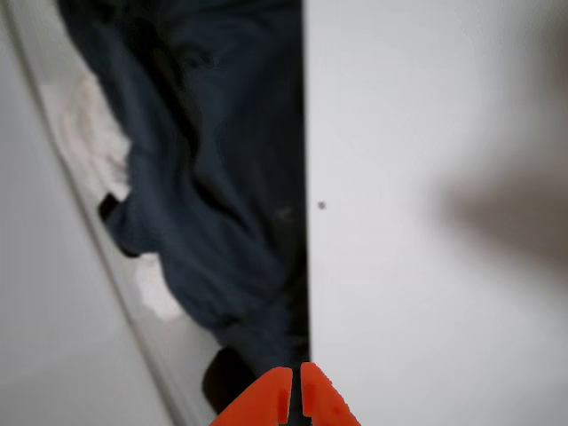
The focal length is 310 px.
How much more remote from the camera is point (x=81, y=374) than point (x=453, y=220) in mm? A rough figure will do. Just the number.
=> 942
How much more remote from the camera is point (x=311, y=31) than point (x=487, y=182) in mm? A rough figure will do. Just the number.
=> 61
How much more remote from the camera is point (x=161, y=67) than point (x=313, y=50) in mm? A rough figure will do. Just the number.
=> 231
